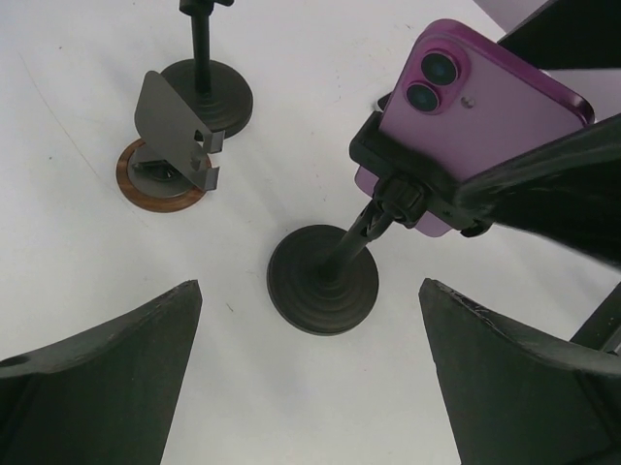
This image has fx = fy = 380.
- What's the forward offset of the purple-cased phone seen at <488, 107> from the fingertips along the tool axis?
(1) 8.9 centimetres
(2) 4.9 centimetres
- 2
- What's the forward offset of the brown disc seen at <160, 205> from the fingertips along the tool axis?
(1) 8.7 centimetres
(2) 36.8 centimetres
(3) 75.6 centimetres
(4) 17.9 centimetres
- 4
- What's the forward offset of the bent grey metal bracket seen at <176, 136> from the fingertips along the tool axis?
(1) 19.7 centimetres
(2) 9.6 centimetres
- 1
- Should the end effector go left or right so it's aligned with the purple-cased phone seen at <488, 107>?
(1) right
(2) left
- 1
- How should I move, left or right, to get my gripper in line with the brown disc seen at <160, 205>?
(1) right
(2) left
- 2
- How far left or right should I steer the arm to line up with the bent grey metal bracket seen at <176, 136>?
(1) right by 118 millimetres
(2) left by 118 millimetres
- 2
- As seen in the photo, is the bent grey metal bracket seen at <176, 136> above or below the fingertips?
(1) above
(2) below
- 1
